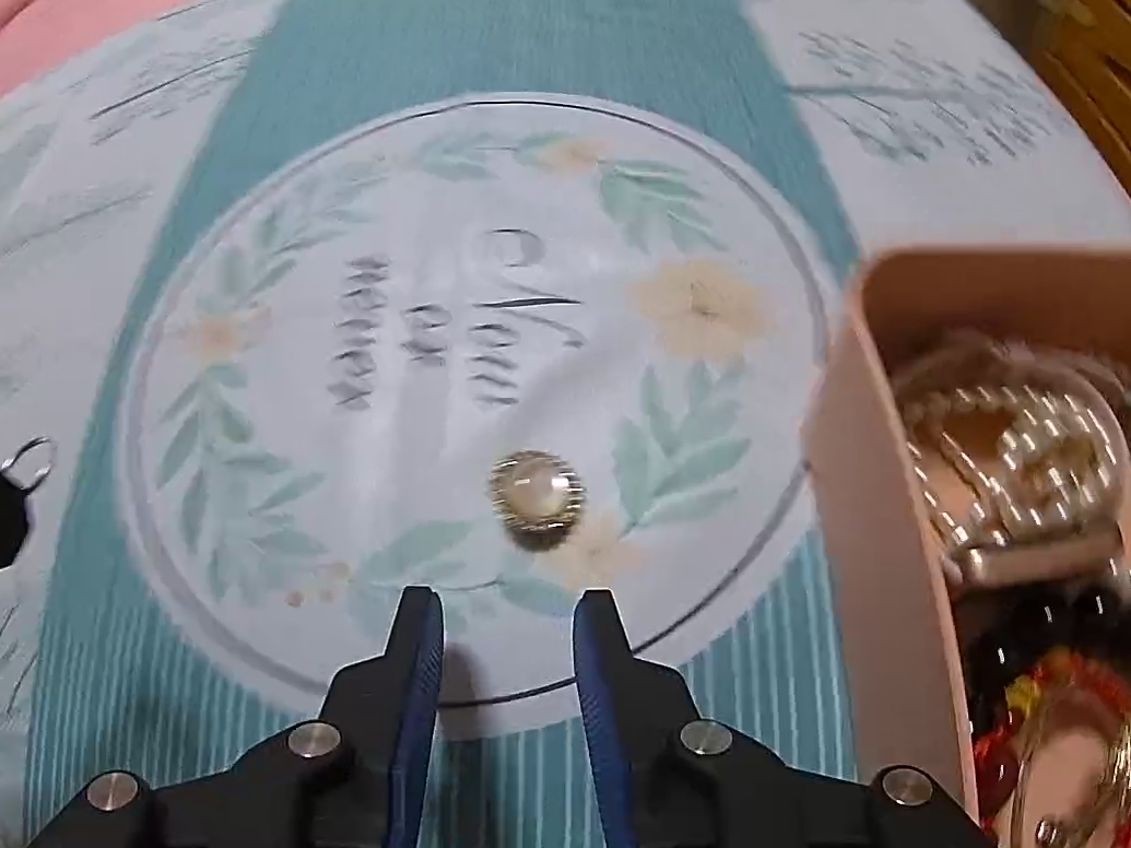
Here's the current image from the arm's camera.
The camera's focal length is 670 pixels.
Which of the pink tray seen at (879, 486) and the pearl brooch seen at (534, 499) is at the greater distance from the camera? Looks like the pearl brooch.
